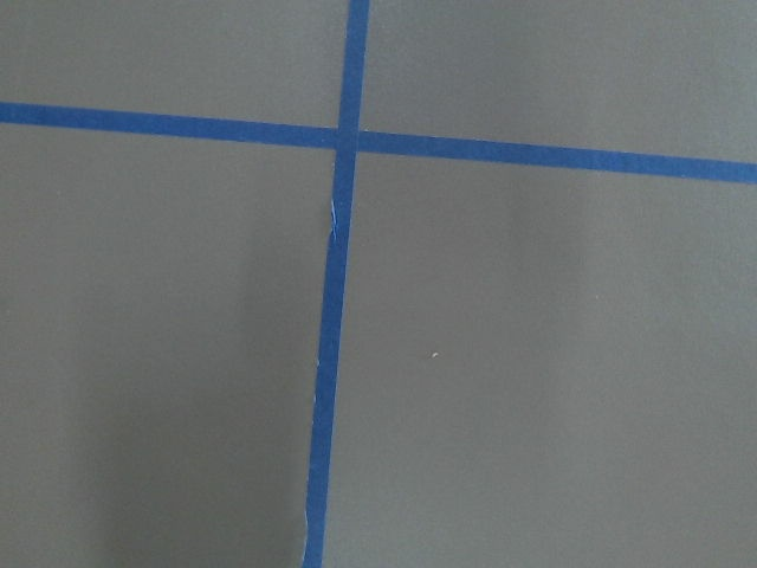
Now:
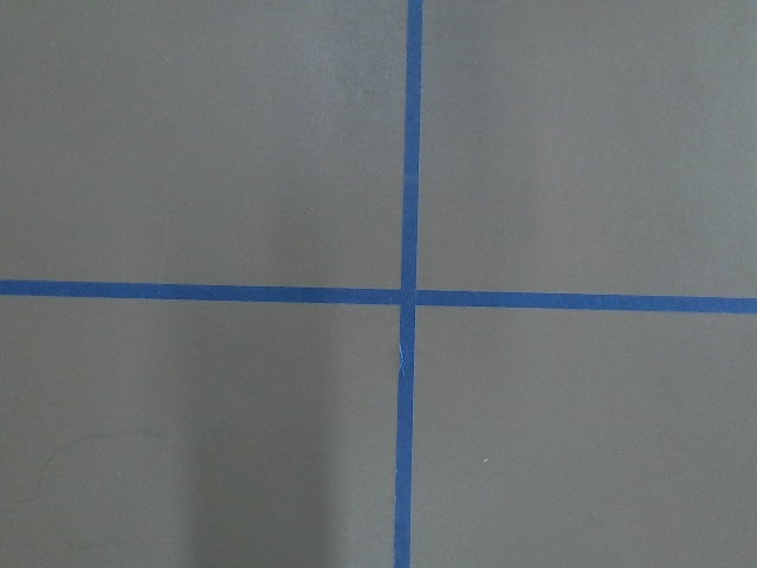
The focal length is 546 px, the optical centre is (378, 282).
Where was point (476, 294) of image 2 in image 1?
[436, 140]
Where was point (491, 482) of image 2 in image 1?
[440, 384]
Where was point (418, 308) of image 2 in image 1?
[359, 154]
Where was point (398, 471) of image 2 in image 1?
[321, 364]
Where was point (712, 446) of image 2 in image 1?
[725, 354]
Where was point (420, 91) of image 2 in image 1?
out of view
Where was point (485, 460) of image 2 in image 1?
[435, 356]
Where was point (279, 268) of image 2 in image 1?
[177, 90]
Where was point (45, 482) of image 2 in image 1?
out of view
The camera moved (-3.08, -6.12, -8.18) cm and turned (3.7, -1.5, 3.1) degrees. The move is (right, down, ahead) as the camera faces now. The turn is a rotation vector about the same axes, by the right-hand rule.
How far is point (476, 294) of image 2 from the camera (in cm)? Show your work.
Match in image 1: (436, 140)
Lens distortion: small
Corrected for the turn = (436, 140) rotated by (-3.7, 1.5, -3.1) degrees = (443, 173)
Shift in y = 173 - 294 = -121 px
Pixels from centre = 173 - 282 = -109 px
Depth = (focal length · move down - pixels from centre · move ahead) / shift = (546 · (-6.12) - (-109) · (-8.18)) / (-121) = (-3341.52 - 891.62) / (-121) = -4233.14 / (-121) = 35.0 cm
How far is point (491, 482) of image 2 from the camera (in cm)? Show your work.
Match in image 1: (440, 384)
Lens distortion: small
Corrected for the turn = (440, 384) rotated by (-3.7, 1.5, -3.1) degrees = (462, 417)
Shift in y = 417 - 482 = -65 px
Pixels from centre = 417 - 282 = 135 px
Depth = (focal length · move down - pixels from centre · move ahead) / shift = (546 · (-6.12) - 135 · (-8.18)) / (-65) = (-3341.52 - (-1104.3)) / (-65) = -2237.22 / (-65) = 34.4 cm
